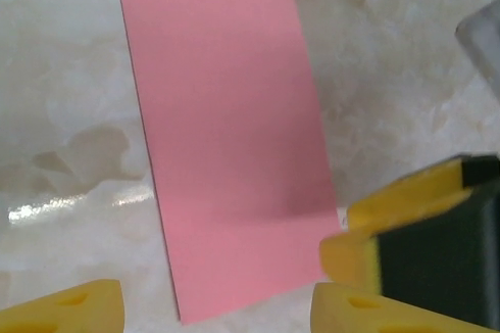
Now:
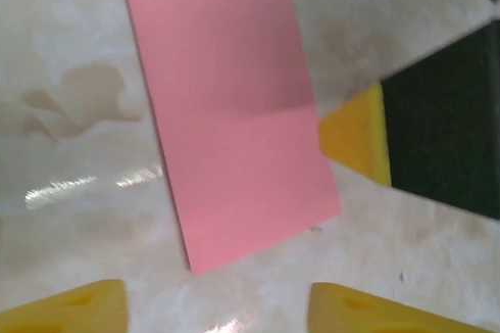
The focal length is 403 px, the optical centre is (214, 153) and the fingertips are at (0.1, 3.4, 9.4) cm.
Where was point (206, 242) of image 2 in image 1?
[197, 294]
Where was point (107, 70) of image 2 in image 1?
[113, 133]
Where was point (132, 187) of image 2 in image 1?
[129, 242]
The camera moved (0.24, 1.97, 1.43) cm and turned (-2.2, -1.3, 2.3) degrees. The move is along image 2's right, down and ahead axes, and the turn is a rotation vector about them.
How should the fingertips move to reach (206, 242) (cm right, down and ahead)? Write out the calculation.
Match in image 1: (197, 294)
Lens distortion: small
With the camera's turn undone = (197, 294) rotated by (2.2, 1.3, -2.3) degrees = (212, 277)
Parallax in y = 277 − 242 = 35 px
Pixels from centre = 277 − 153 = 124 px
Depth = (focal length × move down − pixels from centre × move ahead) ÷ parallax = (403 × 1.97 − 124 × 1.43) ÷ 35 = (793.91 − 177.32) ÷ 35 = 616.59 ÷ 35 = 17.6 cm
Right of the camera = (x − centre x) × depth ÷ focal length = (206 − 214) × 17.6 ÷ 403 = -0.3 cm
Down from the camera = (y − centre y) × depth ÷ focal length = (242 − 153) × 17.6 ÷ 403 = 3.9 cm
From the fingertips = (right, down, depth) − fingertips = (-0.3, 3.9, 17.6) − (0.1, 3.4, 9.4) = (-0.4, 0.5, 8.2) cm
Would the fingertips close on that exact spot? no
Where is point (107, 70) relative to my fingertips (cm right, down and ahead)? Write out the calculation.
Match in image 1: (113, 133)
Lens distortion: small
With the camera's turn undone = (113, 133) rotated by (2.2, 1.3, -2.3) degrees = (121, 121)
Parallax in y = 121 − 70 = 51 px
Pixels from centre = 121 − 153 = -32 px
Depth = (focal length × move down − pixels from centre × move ahead) ÷ parallax = (403 × 1.97 − (-32) × 1.43) ÷ 51 = (793.91 − (-45.76)) ÷ 51 = 839.67 ÷ 51 = 16.5 cm
Right of the camera = (x − centre x) × depth ÷ focal length = (107 − 214) × 16.5 ÷ 403 = -4.4 cm
Down from the camera = (y − centre y) × depth ÷ focal length = (70 − 153) × 16.5 ÷ 403 = -3.4 cm
From the fingertips = (right, down, depth) − fingertips = (-4.4, -3.4, 16.5) − (0.1, 3.4, 9.4) = (-4.5, -6.8, 7.1) cm
Would the fingertips close on that exact spot? no
